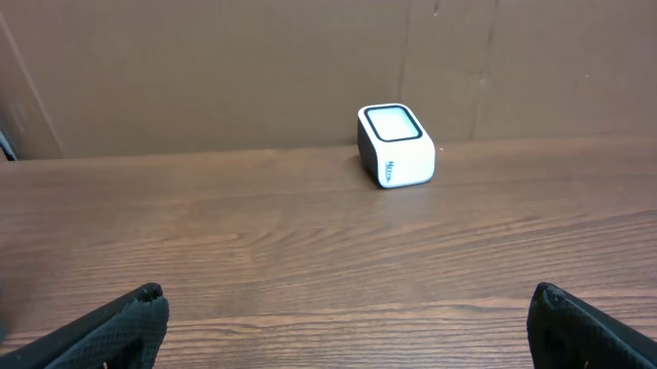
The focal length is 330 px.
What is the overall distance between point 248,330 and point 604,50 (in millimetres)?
716

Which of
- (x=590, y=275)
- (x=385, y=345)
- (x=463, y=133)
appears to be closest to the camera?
(x=385, y=345)

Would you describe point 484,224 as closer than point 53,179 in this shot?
Yes

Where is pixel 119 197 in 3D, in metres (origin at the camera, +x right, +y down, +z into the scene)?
(-0.305, 0.017, 0.480)

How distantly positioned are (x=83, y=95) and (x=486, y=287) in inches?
27.67

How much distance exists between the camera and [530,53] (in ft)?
1.872

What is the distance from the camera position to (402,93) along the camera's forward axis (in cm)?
59.8

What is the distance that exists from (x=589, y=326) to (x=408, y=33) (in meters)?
0.558

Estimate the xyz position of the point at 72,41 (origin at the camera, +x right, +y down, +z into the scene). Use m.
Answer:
(-0.426, -0.239, 0.546)

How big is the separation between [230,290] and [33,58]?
22.36 inches

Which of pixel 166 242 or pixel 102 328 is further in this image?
pixel 166 242

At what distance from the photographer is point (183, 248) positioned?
378mm

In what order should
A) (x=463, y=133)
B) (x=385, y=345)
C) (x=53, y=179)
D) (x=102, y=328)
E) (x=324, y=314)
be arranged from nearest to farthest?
(x=102, y=328) < (x=385, y=345) < (x=324, y=314) < (x=53, y=179) < (x=463, y=133)

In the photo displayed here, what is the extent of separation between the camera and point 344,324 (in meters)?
0.288

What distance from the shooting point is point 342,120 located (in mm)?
621

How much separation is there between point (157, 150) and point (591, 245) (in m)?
0.701

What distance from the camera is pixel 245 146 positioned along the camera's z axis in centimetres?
64.4

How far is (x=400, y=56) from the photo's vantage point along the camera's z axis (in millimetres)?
565

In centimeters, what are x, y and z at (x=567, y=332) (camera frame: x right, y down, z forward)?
(5.6, 3.5, 7.8)

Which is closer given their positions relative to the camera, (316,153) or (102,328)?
(102,328)

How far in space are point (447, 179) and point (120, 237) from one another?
17.60 inches

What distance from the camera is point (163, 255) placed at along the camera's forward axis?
14.48 inches

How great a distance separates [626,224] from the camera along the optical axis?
0.399 meters
